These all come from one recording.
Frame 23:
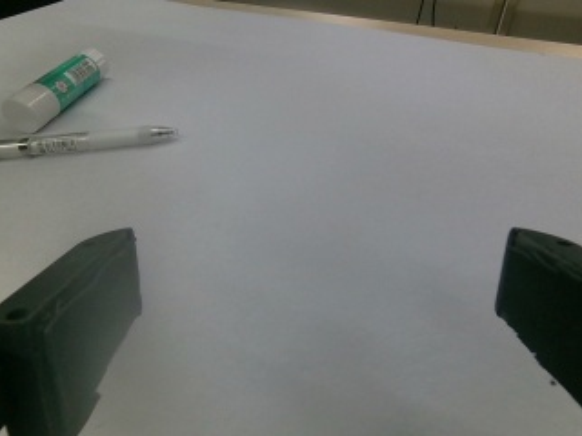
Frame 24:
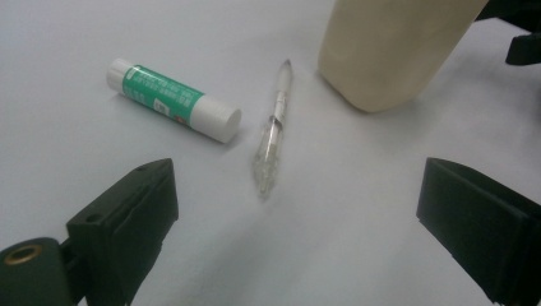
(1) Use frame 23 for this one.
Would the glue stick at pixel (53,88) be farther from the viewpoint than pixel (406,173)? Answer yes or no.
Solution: Yes.
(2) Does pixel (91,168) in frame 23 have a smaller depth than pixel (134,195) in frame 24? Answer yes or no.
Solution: No.
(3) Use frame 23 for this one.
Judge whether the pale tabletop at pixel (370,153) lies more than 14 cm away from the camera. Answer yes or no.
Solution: Yes.
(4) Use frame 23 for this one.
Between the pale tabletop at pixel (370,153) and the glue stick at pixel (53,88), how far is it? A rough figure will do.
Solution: About 22 cm.
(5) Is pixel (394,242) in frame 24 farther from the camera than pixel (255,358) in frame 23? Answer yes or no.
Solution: Yes.
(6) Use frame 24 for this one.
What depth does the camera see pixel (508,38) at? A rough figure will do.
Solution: About 39 cm.
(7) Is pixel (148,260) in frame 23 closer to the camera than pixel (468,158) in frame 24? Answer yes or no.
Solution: Yes.
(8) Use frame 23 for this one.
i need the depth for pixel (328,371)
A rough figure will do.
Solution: About 14 cm.
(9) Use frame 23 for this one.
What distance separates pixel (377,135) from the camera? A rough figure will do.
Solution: About 25 cm.
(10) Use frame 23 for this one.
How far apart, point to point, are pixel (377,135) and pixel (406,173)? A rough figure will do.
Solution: About 4 cm.
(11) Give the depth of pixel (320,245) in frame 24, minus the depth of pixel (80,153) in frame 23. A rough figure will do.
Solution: -8 cm.
